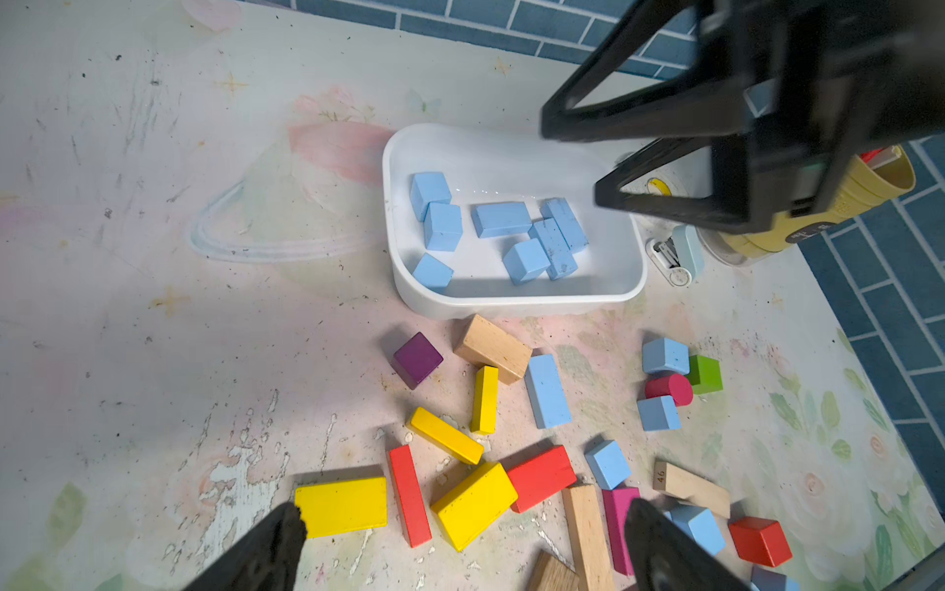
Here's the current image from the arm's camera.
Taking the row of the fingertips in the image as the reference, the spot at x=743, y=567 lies below it.
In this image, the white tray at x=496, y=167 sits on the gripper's right.
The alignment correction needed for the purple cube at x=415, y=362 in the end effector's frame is 3.7 cm left and 5.9 cm down.
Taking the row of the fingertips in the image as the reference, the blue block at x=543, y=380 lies above it.
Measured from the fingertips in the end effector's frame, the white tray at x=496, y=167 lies 3.7 cm right, 6.1 cm up and 31.8 cm forward.
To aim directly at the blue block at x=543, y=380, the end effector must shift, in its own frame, down.
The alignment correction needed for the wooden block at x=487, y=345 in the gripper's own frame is 2.2 cm right and 6.0 cm down.
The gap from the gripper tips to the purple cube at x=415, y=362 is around 16.9 cm.
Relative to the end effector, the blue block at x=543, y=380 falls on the right.
